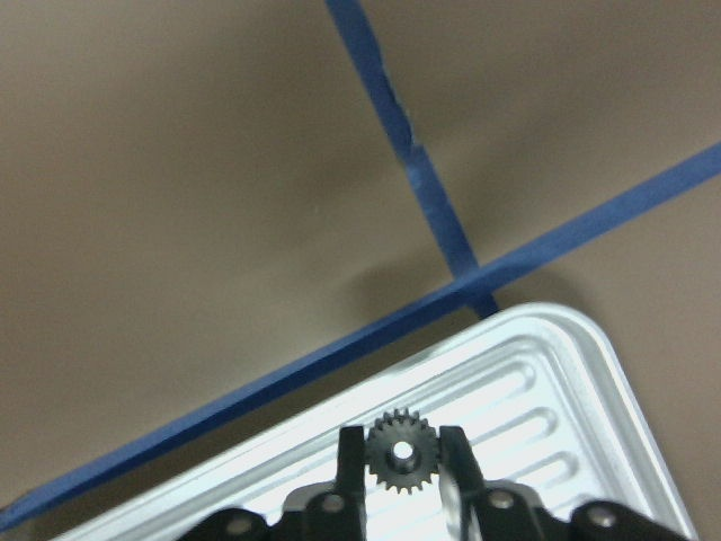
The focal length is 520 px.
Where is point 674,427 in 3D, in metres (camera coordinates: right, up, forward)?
(0.117, -0.059, 0.196)

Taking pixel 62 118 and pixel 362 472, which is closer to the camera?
pixel 362 472

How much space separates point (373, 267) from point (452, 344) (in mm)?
40

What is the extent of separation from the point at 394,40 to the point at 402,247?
7.0 centimetres

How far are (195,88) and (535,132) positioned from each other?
0.387 ft

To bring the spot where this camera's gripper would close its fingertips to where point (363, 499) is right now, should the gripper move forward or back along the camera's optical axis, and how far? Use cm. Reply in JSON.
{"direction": "back", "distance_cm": 4.2}

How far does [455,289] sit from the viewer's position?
188 millimetres

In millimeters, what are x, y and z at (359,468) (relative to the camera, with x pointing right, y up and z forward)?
(-1, -50, 132)

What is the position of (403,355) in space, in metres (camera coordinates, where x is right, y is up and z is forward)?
(0.015, -0.031, 0.193)

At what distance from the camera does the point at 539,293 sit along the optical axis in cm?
18.8

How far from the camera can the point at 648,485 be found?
19.7 centimetres

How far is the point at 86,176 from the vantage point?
186 millimetres

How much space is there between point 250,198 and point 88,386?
96 millimetres

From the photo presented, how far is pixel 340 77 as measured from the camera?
17.8 centimetres

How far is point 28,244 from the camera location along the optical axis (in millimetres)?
190

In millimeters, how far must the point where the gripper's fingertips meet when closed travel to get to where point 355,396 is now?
37

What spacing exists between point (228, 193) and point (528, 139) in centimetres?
10.6

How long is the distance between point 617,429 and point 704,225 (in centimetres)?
8.0

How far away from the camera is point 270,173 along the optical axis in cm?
18.4

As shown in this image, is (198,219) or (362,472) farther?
(198,219)

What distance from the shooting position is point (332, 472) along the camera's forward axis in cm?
19.9

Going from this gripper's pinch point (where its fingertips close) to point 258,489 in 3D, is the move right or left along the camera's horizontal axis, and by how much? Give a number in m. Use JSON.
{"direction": "left", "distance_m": 0.052}

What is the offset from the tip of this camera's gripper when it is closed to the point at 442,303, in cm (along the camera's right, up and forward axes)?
(1.7, 4.6, 2.9)

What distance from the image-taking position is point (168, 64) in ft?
0.589
